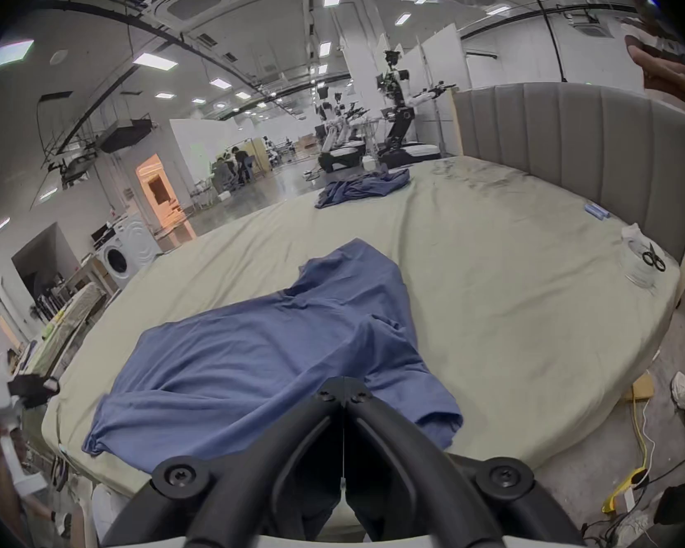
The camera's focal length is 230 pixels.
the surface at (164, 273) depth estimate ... 80.5 cm
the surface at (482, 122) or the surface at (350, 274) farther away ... The surface at (482, 122)
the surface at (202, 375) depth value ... 30.1 cm
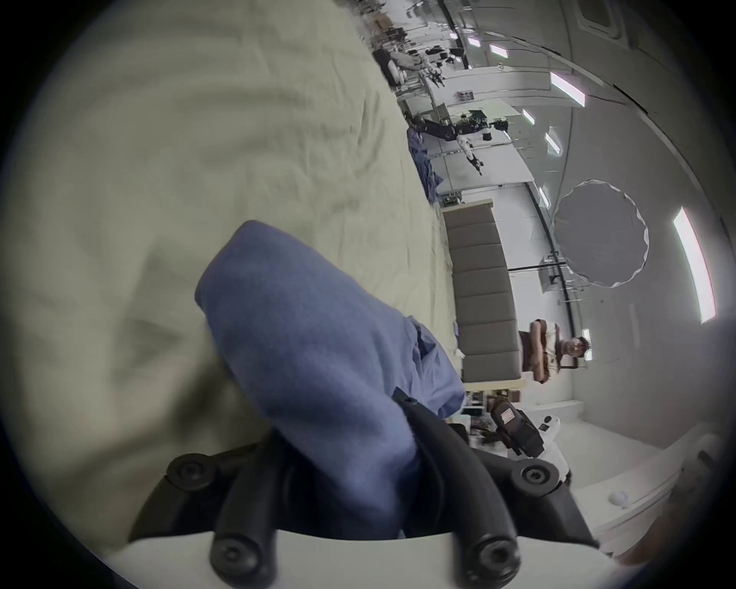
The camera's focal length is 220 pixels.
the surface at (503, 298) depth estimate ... 106.2 cm
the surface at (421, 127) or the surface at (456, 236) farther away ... The surface at (421, 127)
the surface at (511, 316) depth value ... 101.2 cm
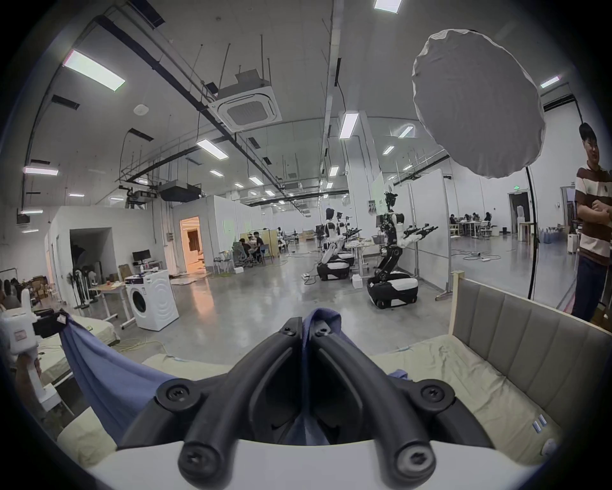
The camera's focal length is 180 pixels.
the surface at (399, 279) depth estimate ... 225.3 cm
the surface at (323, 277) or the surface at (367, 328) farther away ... The surface at (323, 277)
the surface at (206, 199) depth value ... 668.0 cm
